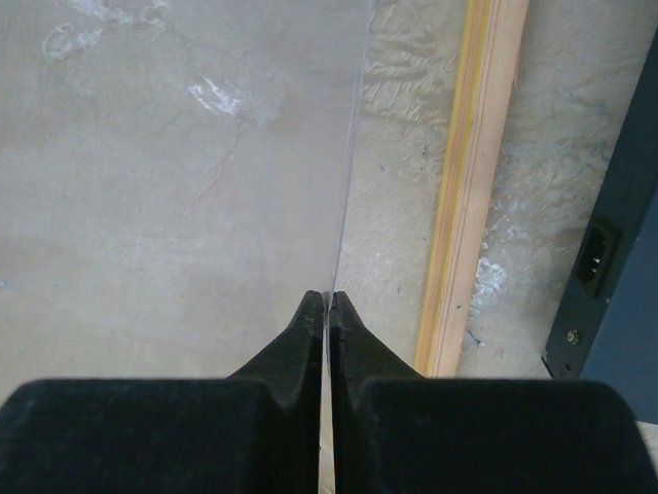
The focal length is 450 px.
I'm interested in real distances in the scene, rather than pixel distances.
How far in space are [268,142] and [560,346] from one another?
0.180 metres

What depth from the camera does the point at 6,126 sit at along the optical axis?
0.231 m

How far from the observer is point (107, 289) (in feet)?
0.862

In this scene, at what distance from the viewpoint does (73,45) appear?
0.213 m

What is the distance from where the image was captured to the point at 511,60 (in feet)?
0.637

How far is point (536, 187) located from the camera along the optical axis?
0.214 m

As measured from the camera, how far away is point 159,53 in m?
0.210

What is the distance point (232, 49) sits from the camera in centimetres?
20.6

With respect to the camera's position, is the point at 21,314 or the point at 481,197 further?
the point at 21,314

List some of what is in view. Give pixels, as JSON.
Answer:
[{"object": "clear pane", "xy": [145, 185]}]

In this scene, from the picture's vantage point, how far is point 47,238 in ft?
0.833

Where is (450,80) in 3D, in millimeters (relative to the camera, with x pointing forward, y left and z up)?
(201, -55, 75)

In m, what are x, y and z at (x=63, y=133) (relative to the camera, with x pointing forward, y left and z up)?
(0.230, 0.137, 0.058)

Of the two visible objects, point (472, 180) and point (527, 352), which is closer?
point (472, 180)

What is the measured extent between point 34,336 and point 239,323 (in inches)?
5.39

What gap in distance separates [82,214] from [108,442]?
0.248m

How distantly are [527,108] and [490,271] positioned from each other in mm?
82

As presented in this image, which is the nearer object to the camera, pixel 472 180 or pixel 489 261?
pixel 472 180
